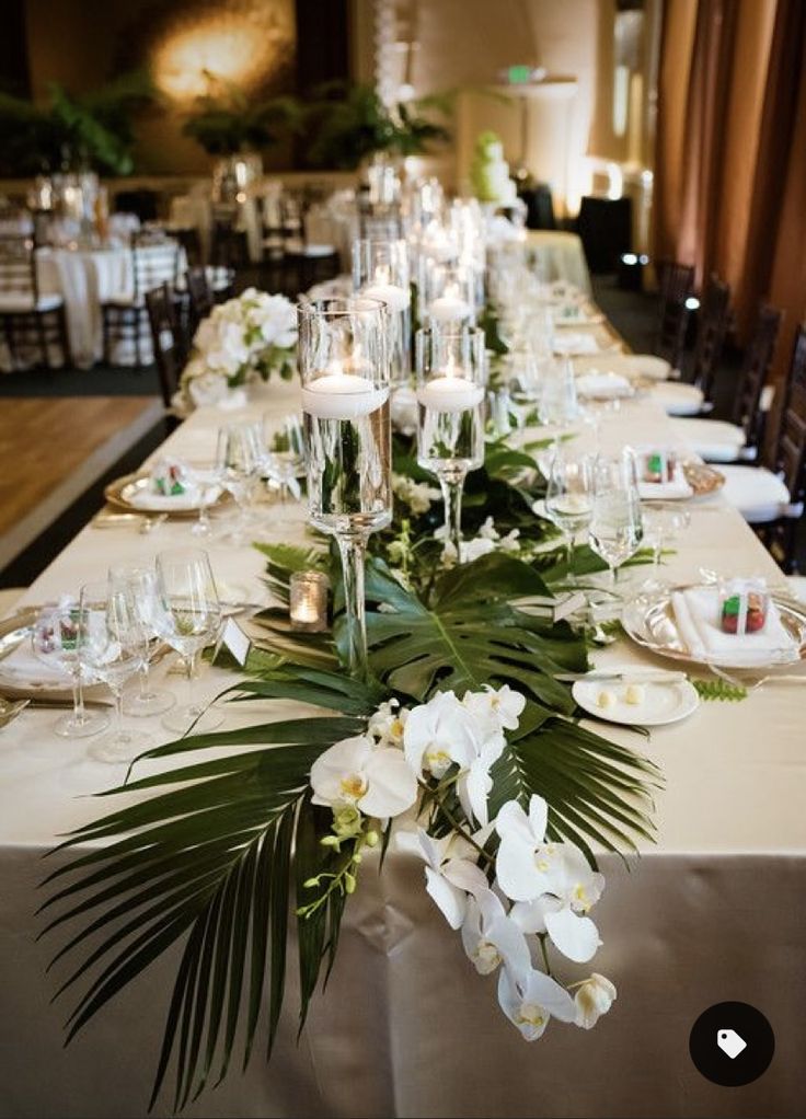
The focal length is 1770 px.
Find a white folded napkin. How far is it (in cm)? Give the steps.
Pixel: (722, 644)
Edge pixels: (671, 607), (794, 657)
Span in the image = sqrt((794 - 671)^2 + (657 - 607)^2) = 133 px
True span ≈ 16.9 cm
Distance from the camera = focal length * true span / span in the image = 1770 * 16.9 / 133 = 224.9 cm
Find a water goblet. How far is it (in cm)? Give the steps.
Pixel: (187, 624)
Edge pixels: (183, 549), (196, 729)
Span in the image = sqrt((196 - 183)^2 + (729 - 549)^2) = 180 px
True span ≈ 21.6 cm
Distance from the camera = focal length * true span / span in the image = 1770 * 21.6 / 180 = 212.4 cm
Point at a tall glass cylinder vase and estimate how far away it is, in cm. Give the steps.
Pixel: (348, 438)
Edge pixels: (342, 300), (358, 672)
Span in the image = sqrt((358 - 342)^2 + (672 - 300)^2) = 372 px
True span ≈ 41.7 cm
Distance from the camera = focal length * true span / span in the image = 1770 * 41.7 / 372 = 198.4 cm
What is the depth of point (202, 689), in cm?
219.8
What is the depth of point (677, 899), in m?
1.895
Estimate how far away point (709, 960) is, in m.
1.924
